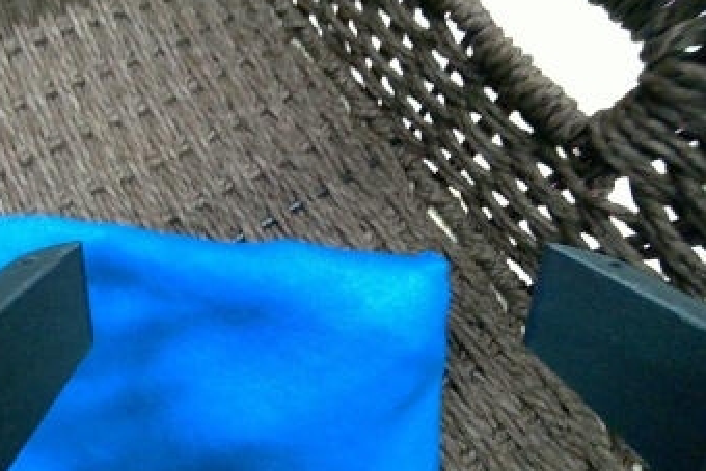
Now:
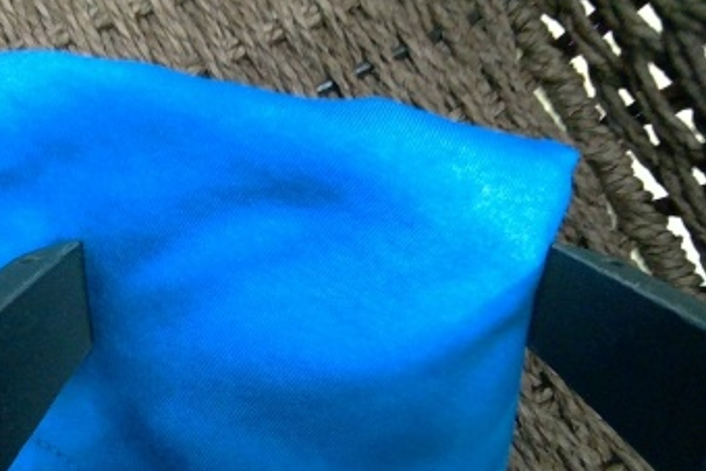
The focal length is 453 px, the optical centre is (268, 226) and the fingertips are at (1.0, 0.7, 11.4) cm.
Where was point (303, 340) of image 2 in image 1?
[247, 424]
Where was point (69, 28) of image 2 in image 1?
[70, 193]
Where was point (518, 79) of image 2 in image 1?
[411, 205]
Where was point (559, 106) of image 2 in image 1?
[446, 221]
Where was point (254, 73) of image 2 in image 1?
[212, 216]
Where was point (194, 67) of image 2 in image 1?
[166, 215]
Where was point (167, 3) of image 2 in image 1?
[144, 170]
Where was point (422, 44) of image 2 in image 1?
[337, 185]
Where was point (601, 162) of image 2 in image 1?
[483, 261]
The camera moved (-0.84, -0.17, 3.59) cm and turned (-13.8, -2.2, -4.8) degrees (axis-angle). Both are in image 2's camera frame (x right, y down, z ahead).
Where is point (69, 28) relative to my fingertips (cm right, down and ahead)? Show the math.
In image 1: (70, 193)
Lens distortion: small
Without the rotation = (70, 193) rotated by (13.8, 2.2, 4.8) degrees = (89, 64)
Parallax in y = 64 - 28 = 36 px
Pixels from centre = 64 - 226 = -162 px
Depth = (focal length × move down - pixels from centre × move ahead) / parallax = (453 × (-0.17) - (-162) × 3.59) / 36 = (-77.01 - (-581.58)) / 36 = 504.57 / 36 = 14.0 cm
Right of the camera = (x - centre x) × depth / focal length = (69 - 268) × 14.0 / 453 = -6.2 cm
Down from the camera = (y - centre y) × depth / focal length = (28 - 226) × 14.0 / 453 = -6.1 cm
From the fingertips = (right, down, depth) - fingertips = (-6.2, -6.1, 14.0) - (1.0, 0.7, 11.4) = (-7.2, -6.8, 2.6) cm
Between the fingers? no
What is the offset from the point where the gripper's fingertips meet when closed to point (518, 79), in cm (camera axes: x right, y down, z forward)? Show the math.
In image 1: (411, 205)
Lens distortion: small
Without the rotation = (411, 205) rotated by (13.8, 2.2, 4.8) degrees = (442, 105)
Parallax in x = 442 - 518 = -76 px
Pixels from centre = 442 - 268 = 174 px
Depth = (focal length × move right - pixels from centre × move ahead) / parallax = (453 × (-0.84) - 174 × 3.59) / (-76) = (-380.52 - 624.66) / (-76) = -1005.18 / (-76) = 13.2 cm
Right of the camera = (x - centre x) × depth / focal length = (518 - 268) × 13.2 / 453 = 7.3 cm
Down from the camera = (y - centre y) × depth / focal length = (79 - 226) × 13.2 / 453 = -4.3 cm
From the fingertips = (right, down, depth) - fingertips = (7.3, -4.3, 13.2) - (1.0, 0.7, 11.4) = (6.3, -5.0, 1.8) cm
Between the fingers? no
